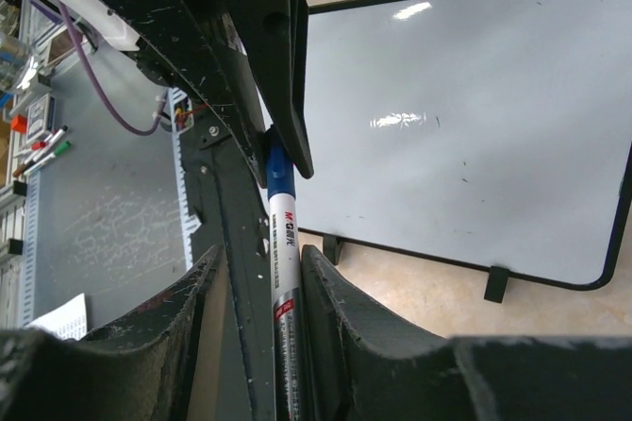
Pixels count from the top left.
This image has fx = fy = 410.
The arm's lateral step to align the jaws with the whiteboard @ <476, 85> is five inches to the right.
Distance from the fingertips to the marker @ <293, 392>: two inches.
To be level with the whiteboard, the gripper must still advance five inches.
